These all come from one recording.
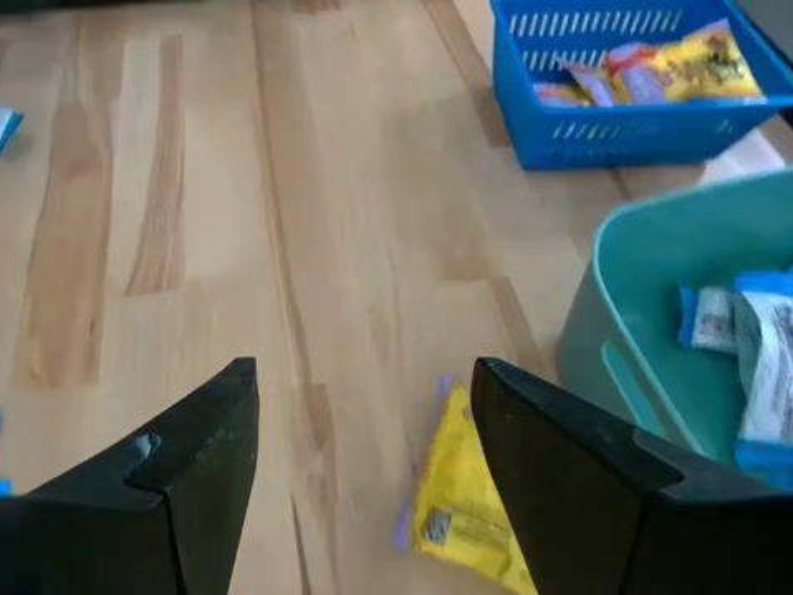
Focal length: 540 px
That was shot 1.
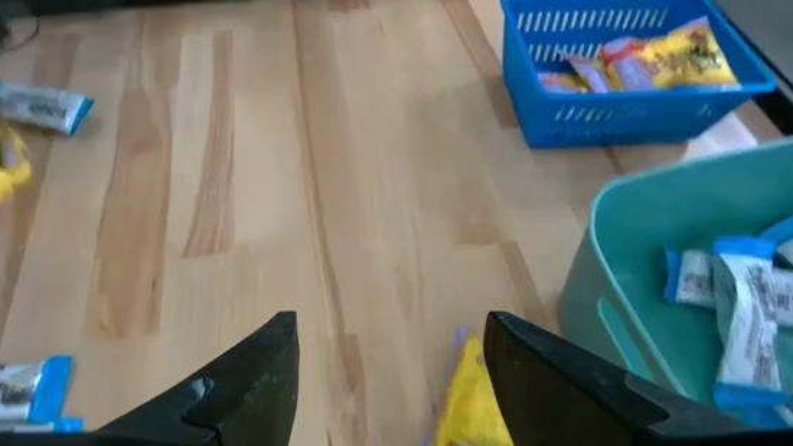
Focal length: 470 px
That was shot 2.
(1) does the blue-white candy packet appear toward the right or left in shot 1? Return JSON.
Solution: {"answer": "right"}
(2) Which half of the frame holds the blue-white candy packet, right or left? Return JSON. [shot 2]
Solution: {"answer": "right"}
